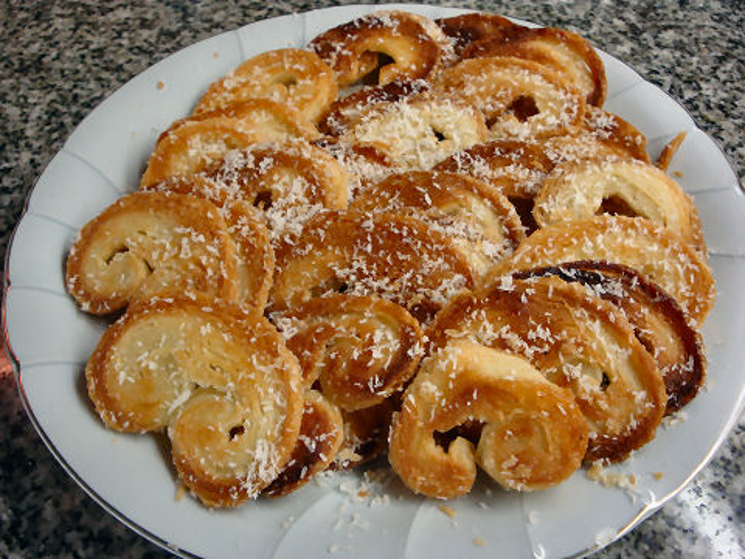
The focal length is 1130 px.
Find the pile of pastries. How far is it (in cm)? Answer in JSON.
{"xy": [398, 267], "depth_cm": 40.6}
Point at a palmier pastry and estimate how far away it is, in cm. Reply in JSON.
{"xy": [567, 354], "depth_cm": 38.1}
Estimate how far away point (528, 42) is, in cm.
50.6
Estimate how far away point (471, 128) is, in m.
0.467
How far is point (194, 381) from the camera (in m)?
0.384
